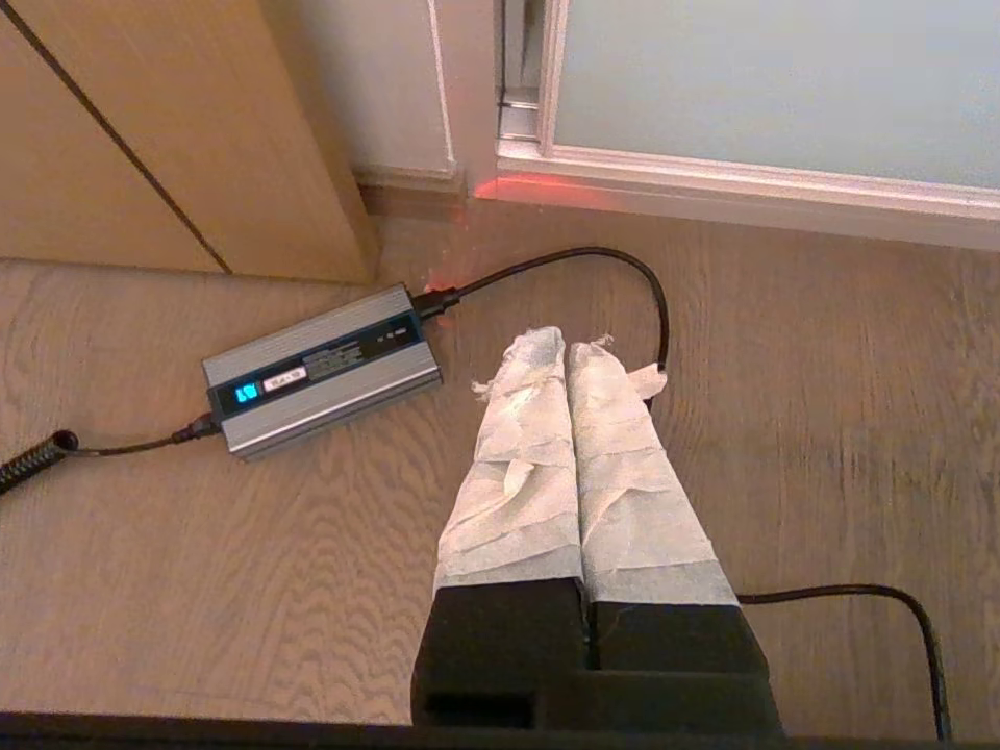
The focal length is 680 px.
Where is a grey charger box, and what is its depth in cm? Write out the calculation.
Pixel: (309, 376)
Opposite edges: (213, 415), (422, 331)
Size in pixels = sqrt((422 - 213)**2 + (415 - 331)**2) = 225 px
True size ~ 22.8 cm
Distance = focal length * true size / size in pixels = 680 * 22.8 / 225 = 68.9 cm
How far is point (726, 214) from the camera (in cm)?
80.4
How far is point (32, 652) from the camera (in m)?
0.685
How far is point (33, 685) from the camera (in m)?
0.677
